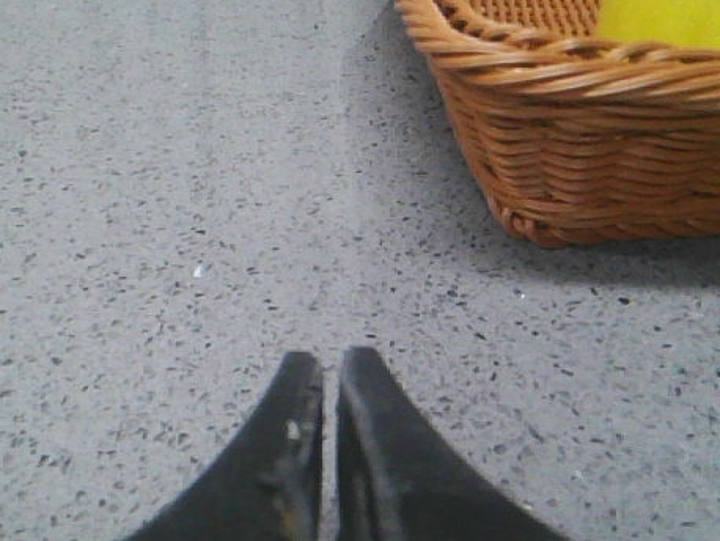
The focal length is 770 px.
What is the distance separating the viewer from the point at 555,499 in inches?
6.30

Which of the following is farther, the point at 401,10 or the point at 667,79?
the point at 401,10

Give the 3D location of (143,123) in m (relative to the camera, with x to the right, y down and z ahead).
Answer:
(-0.078, -0.053, 0.273)

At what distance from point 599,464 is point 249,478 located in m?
0.111

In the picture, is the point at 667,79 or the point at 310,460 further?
the point at 667,79

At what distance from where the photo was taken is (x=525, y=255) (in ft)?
0.726

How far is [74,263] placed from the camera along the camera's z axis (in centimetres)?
20.9

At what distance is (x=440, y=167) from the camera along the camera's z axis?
0.257 meters

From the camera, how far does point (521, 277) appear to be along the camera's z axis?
21.4cm

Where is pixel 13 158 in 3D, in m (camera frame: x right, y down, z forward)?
(-0.114, -0.037, 0.250)

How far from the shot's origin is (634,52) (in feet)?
0.548

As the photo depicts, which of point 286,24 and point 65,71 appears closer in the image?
point 65,71

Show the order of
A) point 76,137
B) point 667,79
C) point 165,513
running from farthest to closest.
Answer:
point 76,137 → point 667,79 → point 165,513

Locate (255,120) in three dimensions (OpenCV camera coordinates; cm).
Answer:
(-3.8, -5.5, 27.9)

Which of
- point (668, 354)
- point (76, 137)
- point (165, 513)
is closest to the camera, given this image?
point (165, 513)

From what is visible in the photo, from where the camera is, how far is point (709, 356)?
7.64 inches

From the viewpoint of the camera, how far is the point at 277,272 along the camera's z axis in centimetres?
21.0

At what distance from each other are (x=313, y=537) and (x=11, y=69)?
29.2 cm

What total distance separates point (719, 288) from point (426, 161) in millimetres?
96

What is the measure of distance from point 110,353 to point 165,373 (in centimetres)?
1.5

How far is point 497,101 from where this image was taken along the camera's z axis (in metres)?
0.177

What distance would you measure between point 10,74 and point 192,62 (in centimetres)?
7.1

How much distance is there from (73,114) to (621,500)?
220 millimetres
